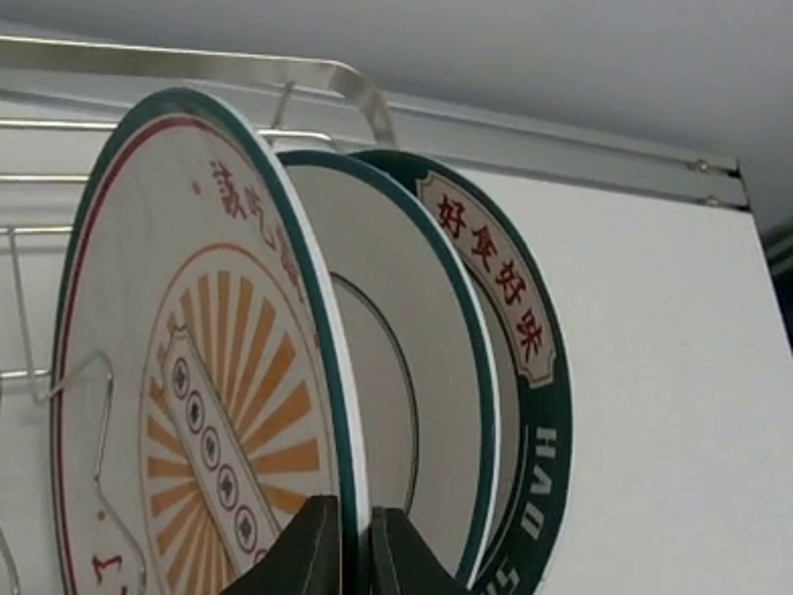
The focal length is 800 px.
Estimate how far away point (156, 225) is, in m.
0.21
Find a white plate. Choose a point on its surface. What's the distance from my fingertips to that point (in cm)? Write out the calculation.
Where the fingertips would meet: at (347, 526), depth ≈ 14.9 cm
White plate: at (403, 290), depth ≈ 22.7 cm
Ahead = object depth − fingertip depth = 22.7 − 14.9 = 7.8 cm
Right of the fingertips ≈ 1.4 cm
Down from the fingertips ≈ -5.6 cm
Distance = √(ahead² + right² + down²) = √(7.8² + 1.4² + (-5.6)²) = 9.7 cm
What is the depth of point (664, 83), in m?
0.52
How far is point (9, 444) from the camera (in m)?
0.32
